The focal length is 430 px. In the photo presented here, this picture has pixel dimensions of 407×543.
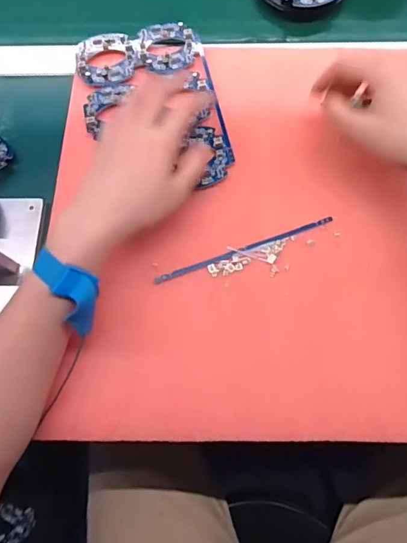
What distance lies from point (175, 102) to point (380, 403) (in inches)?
11.74

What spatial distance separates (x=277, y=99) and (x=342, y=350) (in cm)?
24.9

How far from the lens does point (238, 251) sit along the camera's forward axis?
383mm

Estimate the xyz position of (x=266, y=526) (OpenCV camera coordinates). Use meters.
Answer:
(0.084, 0.333, 0.585)

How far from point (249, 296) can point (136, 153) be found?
15.3cm

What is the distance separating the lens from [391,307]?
35.6cm

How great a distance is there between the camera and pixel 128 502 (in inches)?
21.46

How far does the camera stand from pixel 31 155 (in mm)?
443

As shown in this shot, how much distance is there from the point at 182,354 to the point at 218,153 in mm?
190

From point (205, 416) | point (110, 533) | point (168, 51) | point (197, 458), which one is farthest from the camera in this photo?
point (197, 458)

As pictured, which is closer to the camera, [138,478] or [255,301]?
[255,301]

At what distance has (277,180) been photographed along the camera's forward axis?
15.69 inches

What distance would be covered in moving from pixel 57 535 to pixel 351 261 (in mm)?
615

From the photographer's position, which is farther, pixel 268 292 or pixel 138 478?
pixel 138 478

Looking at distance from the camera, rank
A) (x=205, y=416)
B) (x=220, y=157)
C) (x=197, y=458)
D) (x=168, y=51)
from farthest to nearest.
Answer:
(x=197, y=458) > (x=168, y=51) > (x=220, y=157) > (x=205, y=416)

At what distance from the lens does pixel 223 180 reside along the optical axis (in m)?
0.404

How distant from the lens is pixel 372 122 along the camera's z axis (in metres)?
0.337

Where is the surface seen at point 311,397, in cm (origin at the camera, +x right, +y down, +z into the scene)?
(8.8, 10.1, 35.1)

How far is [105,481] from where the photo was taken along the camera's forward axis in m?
0.567

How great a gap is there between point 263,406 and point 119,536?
0.992ft

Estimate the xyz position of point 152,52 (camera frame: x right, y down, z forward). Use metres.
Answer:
(-0.055, -0.235, 0.447)

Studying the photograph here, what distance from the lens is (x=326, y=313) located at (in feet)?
1.200

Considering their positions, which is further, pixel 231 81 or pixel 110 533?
pixel 110 533
